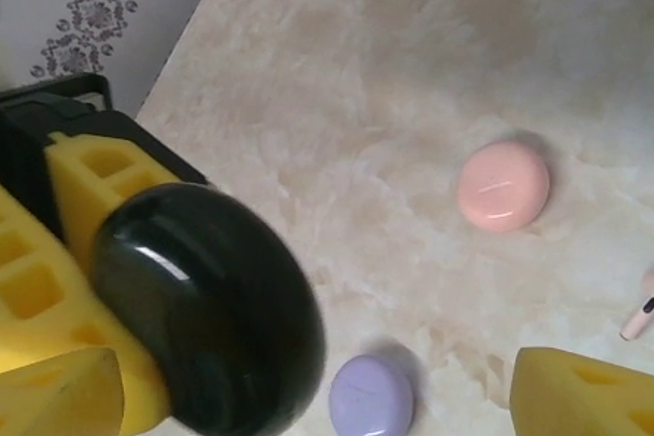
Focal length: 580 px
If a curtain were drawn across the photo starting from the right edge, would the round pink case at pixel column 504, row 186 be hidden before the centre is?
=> yes
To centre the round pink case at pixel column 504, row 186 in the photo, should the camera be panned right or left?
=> right
